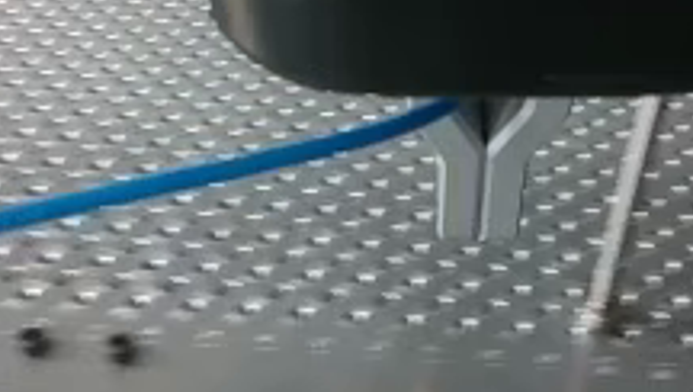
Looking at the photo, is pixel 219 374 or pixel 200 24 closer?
pixel 219 374

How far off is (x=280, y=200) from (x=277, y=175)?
0.018 metres

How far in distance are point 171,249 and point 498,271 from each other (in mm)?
128

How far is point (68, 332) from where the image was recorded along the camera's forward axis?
0.349m

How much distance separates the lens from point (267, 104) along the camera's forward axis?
0.470 meters

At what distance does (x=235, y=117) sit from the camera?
0.460m

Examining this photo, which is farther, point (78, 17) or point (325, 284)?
point (78, 17)

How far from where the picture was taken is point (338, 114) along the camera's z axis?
0.463 metres

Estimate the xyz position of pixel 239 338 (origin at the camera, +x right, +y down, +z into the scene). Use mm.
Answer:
(-38, 50, 348)

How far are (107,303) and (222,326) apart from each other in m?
0.044

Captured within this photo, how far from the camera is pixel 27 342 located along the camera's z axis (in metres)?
0.340

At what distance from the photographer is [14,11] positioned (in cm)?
54.1

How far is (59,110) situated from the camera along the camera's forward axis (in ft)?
1.514

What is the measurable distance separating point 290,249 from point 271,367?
0.203 ft

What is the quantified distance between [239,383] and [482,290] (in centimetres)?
9.8

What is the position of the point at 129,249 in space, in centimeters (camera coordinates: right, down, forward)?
(-8.5, 2.1, 39.0)

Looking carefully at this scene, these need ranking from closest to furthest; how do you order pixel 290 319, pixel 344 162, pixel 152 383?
pixel 152 383
pixel 290 319
pixel 344 162

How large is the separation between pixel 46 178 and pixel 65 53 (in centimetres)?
10.8

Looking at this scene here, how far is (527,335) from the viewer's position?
349 millimetres

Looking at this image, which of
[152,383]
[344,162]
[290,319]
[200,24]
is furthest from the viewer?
[200,24]

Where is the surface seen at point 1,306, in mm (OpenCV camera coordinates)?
(-123, 40, 360)

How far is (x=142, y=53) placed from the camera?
19.94 inches
